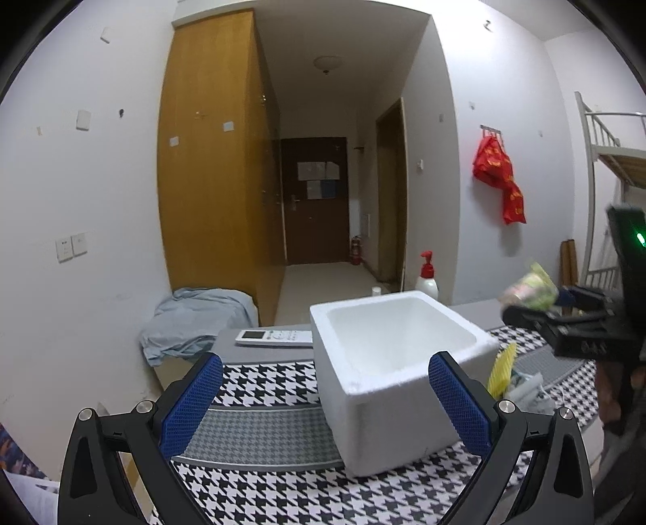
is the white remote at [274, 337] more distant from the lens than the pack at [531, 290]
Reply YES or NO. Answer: YES
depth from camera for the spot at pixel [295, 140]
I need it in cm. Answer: 345.7 cm or so.
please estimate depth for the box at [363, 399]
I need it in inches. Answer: The box at [363, 399] sits about 6.9 in away.
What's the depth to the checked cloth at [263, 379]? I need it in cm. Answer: 42.1 cm, roughly.
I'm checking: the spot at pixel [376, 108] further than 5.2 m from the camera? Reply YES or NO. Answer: NO
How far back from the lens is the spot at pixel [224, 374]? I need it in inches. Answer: 16.8 in from the camera.
